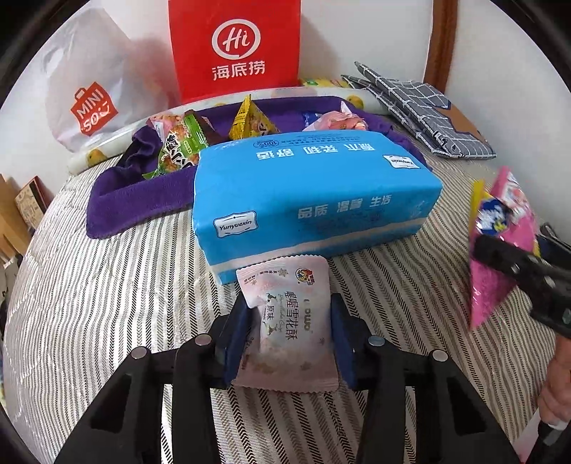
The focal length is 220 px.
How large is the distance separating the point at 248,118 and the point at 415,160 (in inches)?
6.38

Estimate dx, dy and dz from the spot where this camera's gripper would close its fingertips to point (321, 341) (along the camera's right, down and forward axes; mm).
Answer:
(15, 12, -34)

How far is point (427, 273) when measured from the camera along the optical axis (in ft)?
0.448

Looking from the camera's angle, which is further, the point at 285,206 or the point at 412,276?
the point at 412,276

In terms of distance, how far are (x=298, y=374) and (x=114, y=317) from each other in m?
0.131

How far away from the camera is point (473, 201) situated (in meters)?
0.110

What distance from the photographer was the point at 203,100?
0.289 metres

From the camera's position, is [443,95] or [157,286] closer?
[157,286]

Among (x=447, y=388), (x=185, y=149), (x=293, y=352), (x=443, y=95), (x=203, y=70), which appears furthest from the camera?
(x=443, y=95)

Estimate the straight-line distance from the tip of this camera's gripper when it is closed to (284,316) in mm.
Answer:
32

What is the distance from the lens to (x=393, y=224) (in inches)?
5.29

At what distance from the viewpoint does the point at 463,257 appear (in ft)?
0.476

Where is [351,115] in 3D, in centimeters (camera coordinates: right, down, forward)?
(8.1, -16.8, 24.6)

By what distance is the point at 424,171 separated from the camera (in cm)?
12.3

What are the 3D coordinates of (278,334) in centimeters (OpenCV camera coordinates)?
(-0.5, 4.2, 9.4)

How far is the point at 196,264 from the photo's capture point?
14.4cm

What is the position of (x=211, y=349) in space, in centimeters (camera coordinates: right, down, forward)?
(-2.9, 4.0, 7.2)

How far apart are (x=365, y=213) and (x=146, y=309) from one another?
0.152m

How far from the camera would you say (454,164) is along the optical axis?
260 millimetres

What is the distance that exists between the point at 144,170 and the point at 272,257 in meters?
0.226

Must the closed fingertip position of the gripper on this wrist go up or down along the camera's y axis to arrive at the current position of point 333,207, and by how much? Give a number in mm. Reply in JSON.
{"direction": "up", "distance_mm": 53}

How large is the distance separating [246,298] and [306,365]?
45mm

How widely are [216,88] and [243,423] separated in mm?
454

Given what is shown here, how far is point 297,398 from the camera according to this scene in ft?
0.301

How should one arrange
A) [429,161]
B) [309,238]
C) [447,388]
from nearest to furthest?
[447,388]
[309,238]
[429,161]

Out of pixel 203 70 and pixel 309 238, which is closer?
pixel 309 238

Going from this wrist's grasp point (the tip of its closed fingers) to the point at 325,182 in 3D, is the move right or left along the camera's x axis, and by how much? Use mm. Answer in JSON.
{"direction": "right", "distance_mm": 18}
